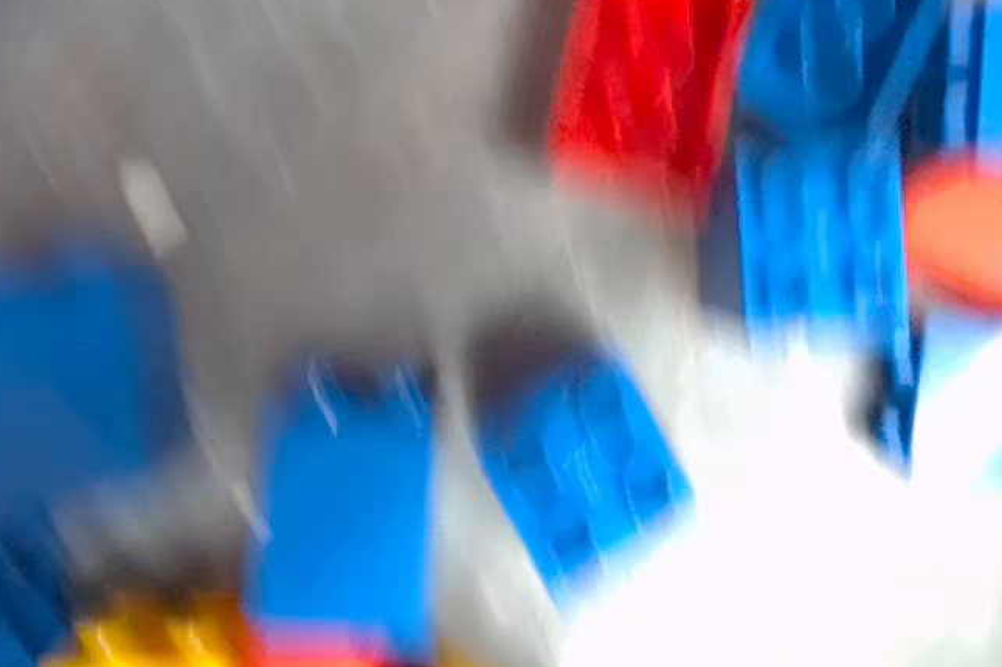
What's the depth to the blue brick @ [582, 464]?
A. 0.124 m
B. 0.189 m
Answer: B. 0.189 m
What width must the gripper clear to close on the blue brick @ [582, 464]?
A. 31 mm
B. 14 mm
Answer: A. 31 mm
